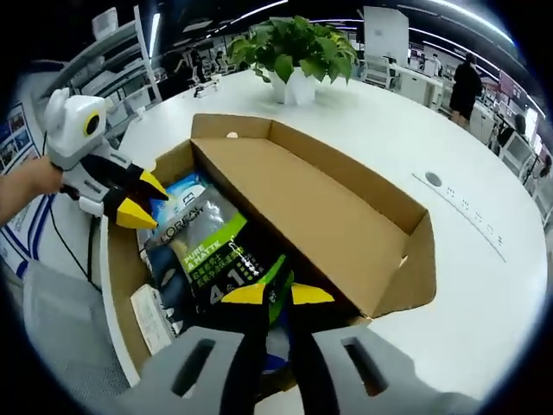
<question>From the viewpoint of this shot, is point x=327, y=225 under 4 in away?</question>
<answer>No.</answer>
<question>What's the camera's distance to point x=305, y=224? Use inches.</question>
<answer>Around 5.4 in.</answer>
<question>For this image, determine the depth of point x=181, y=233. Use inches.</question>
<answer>Around 6.7 in.</answer>
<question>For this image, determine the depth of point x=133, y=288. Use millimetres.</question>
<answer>Around 130 mm.</answer>
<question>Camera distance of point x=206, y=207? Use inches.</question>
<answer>Around 7.4 in.</answer>
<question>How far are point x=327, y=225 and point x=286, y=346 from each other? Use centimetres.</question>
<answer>Around 12.0 cm.</answer>
